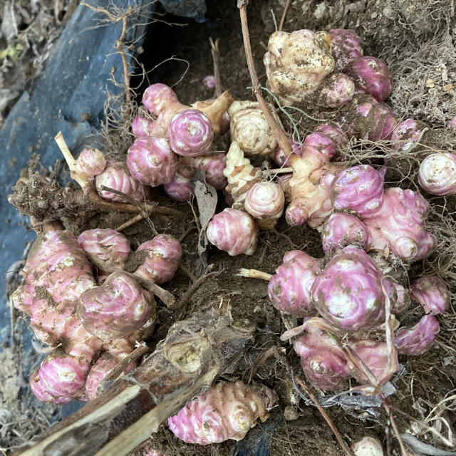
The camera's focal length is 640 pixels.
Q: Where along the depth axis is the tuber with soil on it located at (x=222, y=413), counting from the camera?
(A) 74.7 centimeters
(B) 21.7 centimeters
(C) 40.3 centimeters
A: C
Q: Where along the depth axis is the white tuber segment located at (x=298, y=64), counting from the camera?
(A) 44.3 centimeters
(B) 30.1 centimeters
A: A
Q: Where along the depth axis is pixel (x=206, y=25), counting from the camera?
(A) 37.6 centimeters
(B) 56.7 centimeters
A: B
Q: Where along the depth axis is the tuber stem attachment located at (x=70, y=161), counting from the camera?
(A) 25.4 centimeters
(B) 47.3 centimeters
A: B
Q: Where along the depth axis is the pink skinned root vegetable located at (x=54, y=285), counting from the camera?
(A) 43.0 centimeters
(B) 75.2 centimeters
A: A
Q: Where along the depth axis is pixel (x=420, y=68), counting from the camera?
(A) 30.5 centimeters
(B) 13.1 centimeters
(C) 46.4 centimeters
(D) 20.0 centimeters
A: C
